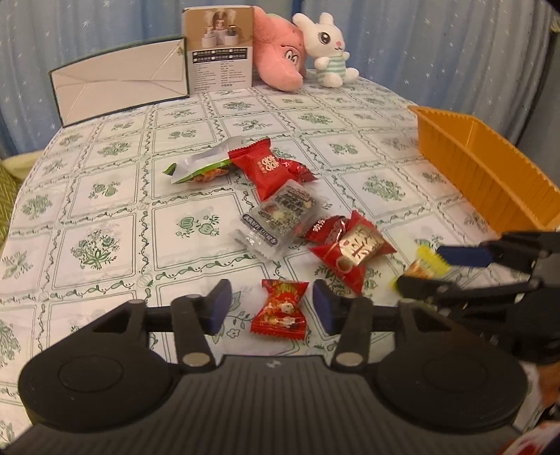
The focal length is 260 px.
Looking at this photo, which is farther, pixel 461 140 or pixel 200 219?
pixel 461 140

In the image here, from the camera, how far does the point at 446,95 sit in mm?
826

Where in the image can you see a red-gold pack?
(352, 250)

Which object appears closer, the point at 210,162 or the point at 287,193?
the point at 287,193

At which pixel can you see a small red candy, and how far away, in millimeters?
(280, 310), 161 millimeters

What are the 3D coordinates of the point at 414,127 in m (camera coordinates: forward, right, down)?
(0.413, 0.263, -0.174)

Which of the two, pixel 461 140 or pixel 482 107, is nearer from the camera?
pixel 461 140

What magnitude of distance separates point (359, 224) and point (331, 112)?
286 mm

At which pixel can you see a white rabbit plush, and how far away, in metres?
[329, 49], 0.461 metres

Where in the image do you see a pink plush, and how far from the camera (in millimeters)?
(280, 60), 455 millimeters

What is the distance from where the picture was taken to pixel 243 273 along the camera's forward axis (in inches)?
7.47

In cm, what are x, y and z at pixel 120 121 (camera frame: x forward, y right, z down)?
(36.7, -26.0, -16.9)

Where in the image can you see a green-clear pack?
[201,165]

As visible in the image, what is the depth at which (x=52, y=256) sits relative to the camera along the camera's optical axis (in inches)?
6.99

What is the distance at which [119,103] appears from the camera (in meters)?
0.389

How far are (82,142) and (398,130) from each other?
1.712ft

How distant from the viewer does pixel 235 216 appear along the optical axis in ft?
0.757

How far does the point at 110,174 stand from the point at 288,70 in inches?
14.71

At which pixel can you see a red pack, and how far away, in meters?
[263, 168], 0.240 meters

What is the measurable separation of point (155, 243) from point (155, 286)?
42 millimetres

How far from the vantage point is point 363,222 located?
193mm

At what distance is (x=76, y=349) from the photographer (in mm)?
52

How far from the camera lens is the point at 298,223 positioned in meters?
0.204
